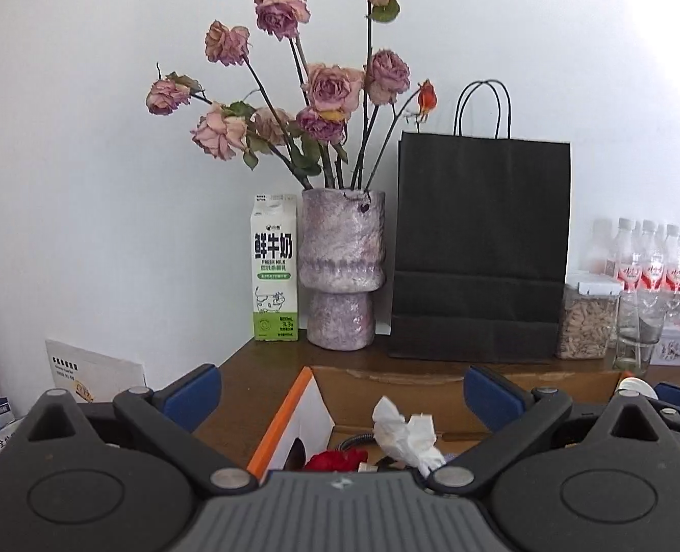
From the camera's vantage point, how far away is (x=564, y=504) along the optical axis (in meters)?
0.04

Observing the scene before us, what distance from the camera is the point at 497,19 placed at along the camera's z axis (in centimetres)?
51.6

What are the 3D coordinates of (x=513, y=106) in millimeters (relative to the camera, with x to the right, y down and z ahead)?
(291, -285, 546)

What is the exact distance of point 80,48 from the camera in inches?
26.48

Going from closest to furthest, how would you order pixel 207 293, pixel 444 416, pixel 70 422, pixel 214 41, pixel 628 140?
pixel 70 422 → pixel 444 416 → pixel 214 41 → pixel 628 140 → pixel 207 293

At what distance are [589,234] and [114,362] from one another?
3.530 feet

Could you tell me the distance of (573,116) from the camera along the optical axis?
0.53 metres

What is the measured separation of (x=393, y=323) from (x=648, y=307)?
413 millimetres

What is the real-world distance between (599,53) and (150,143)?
899mm

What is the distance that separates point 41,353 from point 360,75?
1.17m

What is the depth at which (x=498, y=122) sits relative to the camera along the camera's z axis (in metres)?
0.55

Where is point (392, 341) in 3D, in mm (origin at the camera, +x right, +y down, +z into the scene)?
(76, 95, 545)

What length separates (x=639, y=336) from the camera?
0.44 m

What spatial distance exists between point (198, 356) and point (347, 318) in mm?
380

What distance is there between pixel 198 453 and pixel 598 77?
76.3 cm

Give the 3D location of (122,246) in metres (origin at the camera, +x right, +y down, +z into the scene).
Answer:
(-0.484, -0.065, 0.748)

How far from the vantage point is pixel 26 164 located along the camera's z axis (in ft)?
2.54

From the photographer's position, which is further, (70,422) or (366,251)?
(366,251)

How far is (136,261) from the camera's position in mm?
747

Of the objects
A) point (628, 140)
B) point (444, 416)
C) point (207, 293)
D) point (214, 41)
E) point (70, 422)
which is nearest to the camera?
point (70, 422)

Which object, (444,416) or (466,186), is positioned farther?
(466,186)

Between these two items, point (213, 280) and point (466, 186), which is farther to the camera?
point (213, 280)

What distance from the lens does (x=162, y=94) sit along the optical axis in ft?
1.50
